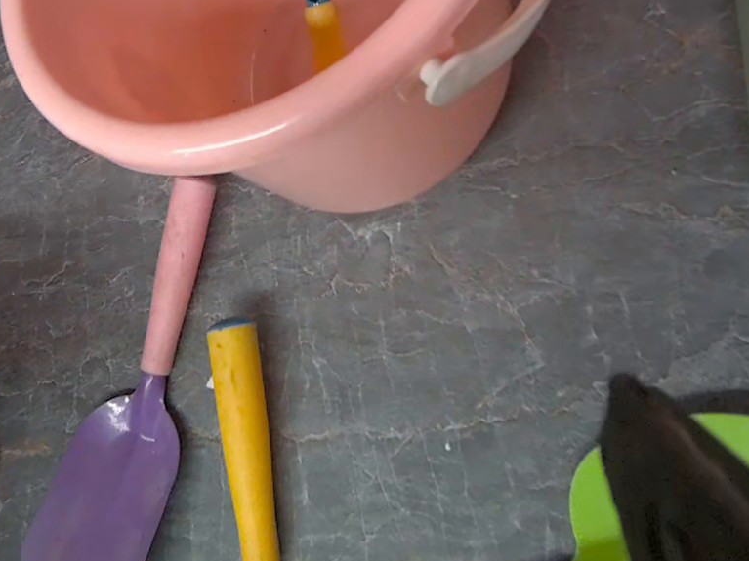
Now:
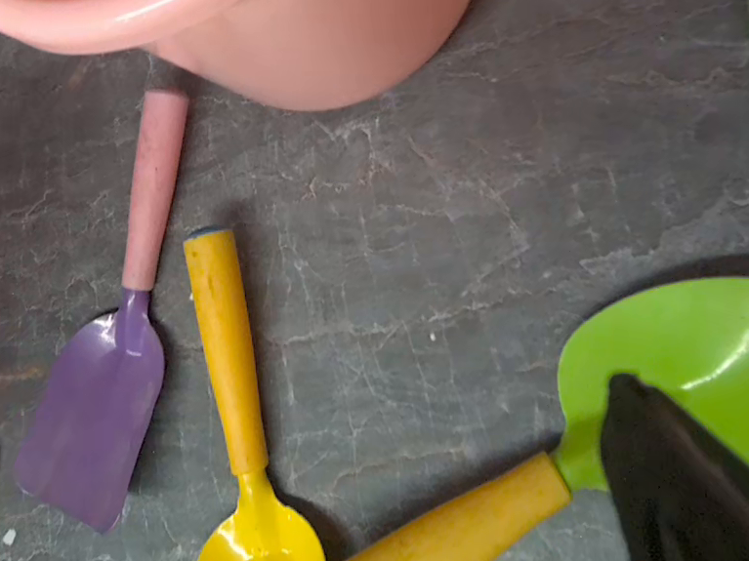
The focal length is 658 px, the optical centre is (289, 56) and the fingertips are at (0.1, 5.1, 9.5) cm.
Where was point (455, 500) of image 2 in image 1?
out of view
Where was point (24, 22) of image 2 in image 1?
[99, 137]
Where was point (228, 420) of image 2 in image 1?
[242, 515]
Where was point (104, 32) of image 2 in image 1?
[176, 159]
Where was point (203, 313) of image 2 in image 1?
[224, 406]
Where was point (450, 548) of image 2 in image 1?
out of view
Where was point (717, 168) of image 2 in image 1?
[724, 303]
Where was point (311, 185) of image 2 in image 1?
[332, 283]
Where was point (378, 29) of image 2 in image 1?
[412, 150]
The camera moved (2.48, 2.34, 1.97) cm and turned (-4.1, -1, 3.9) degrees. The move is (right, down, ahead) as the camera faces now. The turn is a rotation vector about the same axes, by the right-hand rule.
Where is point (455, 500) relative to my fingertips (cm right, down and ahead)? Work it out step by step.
Same point in image 1: out of view, so can't triangulate
Depth by eye ≈ 25.2 cm
Right of the camera ≈ 6.4 cm
Down from the camera ≈ 15.9 cm
From the fingertips = (right, down, depth) − fingertips = (6.4, 15.9, 25.2) − (0.1, 5.1, 9.5) = (6.3, 10.8, 15.7) cm
If I closed now, would that point be between the fingertips? no
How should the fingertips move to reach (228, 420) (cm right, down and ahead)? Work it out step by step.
Same point in image 1: (242, 515)
Lens distortion: small
Without the rotation = (242, 515) rotated by (4.1, 1, -3.9) degrees = (284, 450)
Shift in x = 284 − 228 = 56 px
Pixels from centre = 284 − 289 = -5 px
Depth = (focal length × move right − pixels from centre × move ahead) ÷ shift = (658 × 2.48 − (-5) × 1.97) ÷ 56 = (1631.84 − (-9.85)) ÷ 56 = 1641.69 ÷ 56 = 29.3 cm
Right of the camera ≈ -2.7 cm
Down from the camera ≈ 15.1 cm
From the fingertips = (right, down, depth) − fingertips = (-2.7, 15.1, 29.3) − (0.1, 5.1, 9.5) = (-2.8, 10.0, 19.8) cm
If I closed now, would that point be between the fingertips? no
